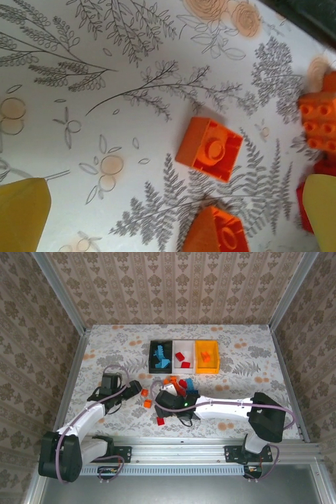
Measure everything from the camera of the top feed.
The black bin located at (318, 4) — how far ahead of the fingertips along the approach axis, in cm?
12cm
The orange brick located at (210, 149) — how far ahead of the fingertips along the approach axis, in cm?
6cm
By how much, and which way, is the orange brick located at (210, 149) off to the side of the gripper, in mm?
Right: 21mm
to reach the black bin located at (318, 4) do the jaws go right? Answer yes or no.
Yes
